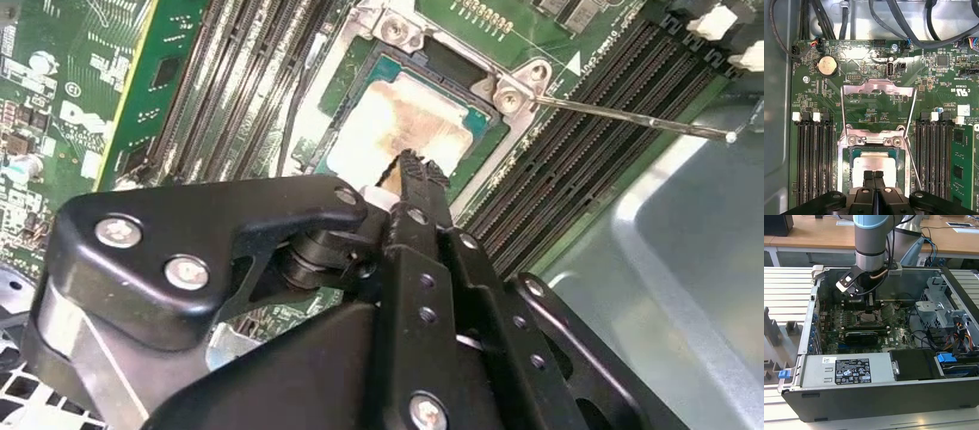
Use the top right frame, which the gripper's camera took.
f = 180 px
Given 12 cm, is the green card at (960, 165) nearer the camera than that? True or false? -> False
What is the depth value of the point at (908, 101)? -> Approx. 19.0 cm
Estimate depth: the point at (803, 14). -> Approx. 20.6 cm
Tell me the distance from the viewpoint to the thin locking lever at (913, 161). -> Approx. 18.6 cm
